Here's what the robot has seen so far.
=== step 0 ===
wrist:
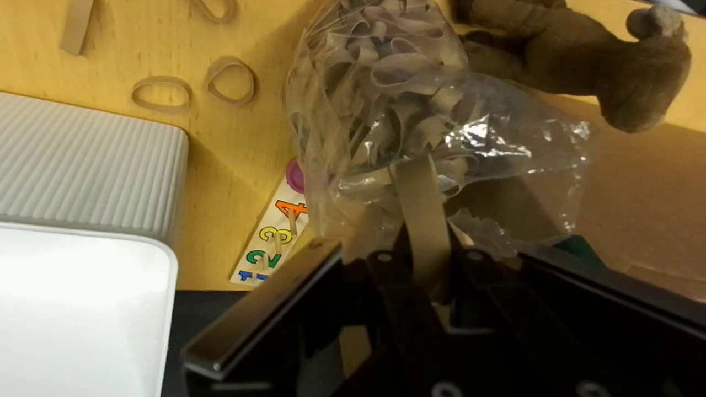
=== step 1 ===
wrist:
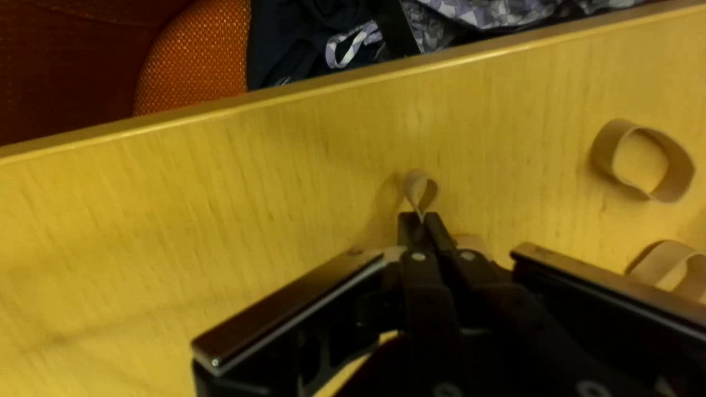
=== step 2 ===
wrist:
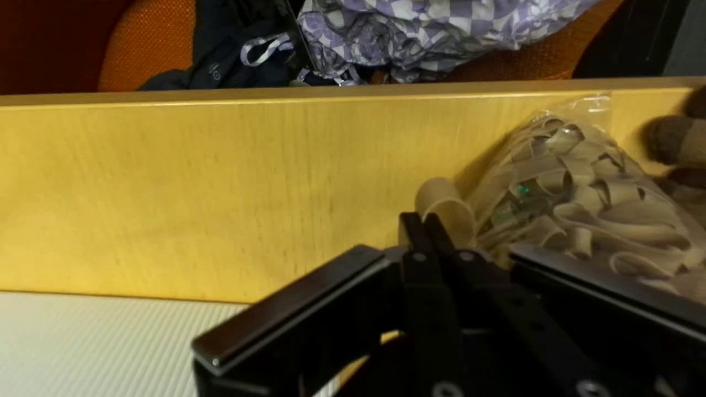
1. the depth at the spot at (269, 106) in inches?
10.4 inches.
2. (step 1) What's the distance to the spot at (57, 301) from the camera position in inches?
7.4 inches.
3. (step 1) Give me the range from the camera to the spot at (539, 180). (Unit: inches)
7.4 inches.
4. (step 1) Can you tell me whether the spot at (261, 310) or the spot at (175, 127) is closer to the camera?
The spot at (261, 310).
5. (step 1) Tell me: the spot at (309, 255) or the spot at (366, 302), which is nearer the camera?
The spot at (366, 302).
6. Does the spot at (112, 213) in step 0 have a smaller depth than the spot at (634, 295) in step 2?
No.
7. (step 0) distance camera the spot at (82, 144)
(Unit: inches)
12.5 inches.
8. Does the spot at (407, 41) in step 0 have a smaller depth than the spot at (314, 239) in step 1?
No.
